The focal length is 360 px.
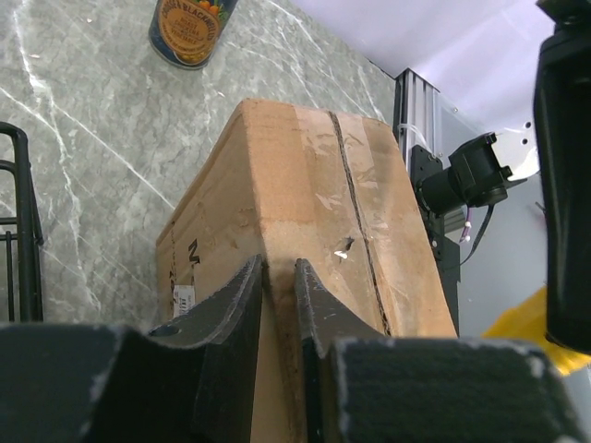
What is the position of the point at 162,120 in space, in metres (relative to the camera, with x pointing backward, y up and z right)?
(-0.388, 0.111, -0.142)

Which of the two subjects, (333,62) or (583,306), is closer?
(583,306)

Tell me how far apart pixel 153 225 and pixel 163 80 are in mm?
175

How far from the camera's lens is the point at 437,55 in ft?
2.23

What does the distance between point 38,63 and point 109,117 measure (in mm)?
77

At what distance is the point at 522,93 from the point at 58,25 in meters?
0.79

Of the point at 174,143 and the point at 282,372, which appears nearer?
the point at 282,372

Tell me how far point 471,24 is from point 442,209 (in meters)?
0.34

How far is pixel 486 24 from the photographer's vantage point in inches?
24.25

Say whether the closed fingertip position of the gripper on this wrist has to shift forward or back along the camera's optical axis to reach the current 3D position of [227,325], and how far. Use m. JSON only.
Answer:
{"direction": "back", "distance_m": 0.069}

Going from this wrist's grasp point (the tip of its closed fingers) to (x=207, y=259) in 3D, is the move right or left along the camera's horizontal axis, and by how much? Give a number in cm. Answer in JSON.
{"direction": "left", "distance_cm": 4.6}

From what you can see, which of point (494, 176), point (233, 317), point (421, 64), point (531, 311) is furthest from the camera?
point (421, 64)

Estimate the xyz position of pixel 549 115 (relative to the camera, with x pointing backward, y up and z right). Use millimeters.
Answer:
(-100, 30, 71)

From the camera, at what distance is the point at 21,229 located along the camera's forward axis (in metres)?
0.15

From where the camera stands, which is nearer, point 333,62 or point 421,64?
point 333,62

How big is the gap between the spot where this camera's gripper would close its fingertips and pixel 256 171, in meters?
0.04

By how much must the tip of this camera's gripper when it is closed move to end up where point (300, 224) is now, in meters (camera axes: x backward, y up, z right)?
(-0.011, 0.017, 0.009)

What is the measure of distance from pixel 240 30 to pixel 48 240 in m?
0.37

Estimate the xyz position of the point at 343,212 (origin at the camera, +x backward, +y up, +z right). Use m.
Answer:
(-0.174, 0.005, 0.023)

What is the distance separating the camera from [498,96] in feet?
2.41

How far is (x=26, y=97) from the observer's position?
32.3 centimetres

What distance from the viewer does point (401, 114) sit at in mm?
657

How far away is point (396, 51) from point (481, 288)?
1.506 feet

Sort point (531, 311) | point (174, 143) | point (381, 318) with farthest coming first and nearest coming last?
point (174, 143)
point (381, 318)
point (531, 311)

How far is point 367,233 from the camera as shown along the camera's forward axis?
17.6 cm

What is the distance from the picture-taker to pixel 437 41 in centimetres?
65.5

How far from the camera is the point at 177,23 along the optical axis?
14.59 inches
